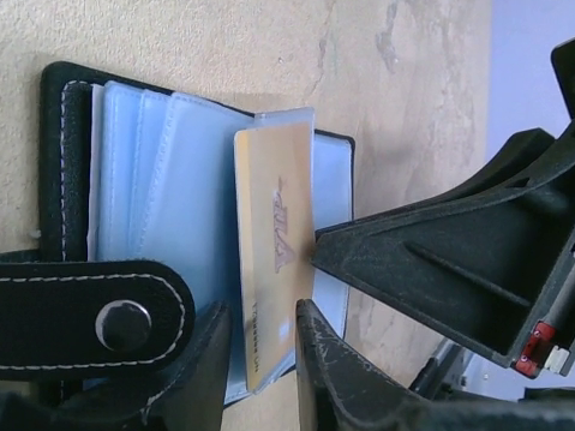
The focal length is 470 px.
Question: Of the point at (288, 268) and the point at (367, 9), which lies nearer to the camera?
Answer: It's the point at (288, 268).

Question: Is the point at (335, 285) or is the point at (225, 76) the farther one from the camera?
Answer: The point at (335, 285) is further.

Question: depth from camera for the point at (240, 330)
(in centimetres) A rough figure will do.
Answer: Maybe 15 centimeters.

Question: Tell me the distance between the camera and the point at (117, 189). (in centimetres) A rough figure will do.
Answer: That's 11 centimeters.

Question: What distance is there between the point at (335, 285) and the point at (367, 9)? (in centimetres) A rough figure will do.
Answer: ~15 centimeters

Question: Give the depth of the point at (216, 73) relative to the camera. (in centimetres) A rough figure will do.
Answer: Its depth is about 15 centimeters.

